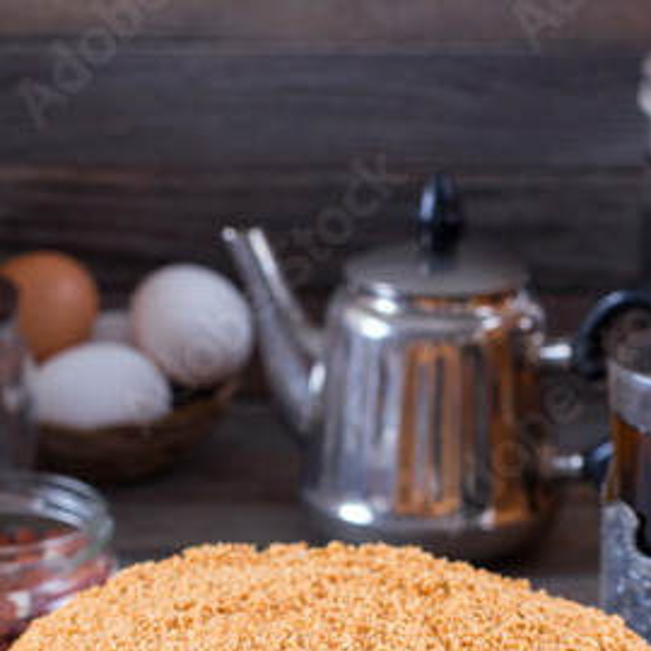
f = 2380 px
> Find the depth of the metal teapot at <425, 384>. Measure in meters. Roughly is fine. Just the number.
0.92
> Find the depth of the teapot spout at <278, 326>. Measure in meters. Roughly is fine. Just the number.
0.97
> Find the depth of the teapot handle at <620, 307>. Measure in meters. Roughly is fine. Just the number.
0.88
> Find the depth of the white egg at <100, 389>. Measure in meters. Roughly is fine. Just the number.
0.98
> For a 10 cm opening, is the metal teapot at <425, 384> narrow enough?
nope
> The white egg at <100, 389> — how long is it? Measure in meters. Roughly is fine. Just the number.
0.06
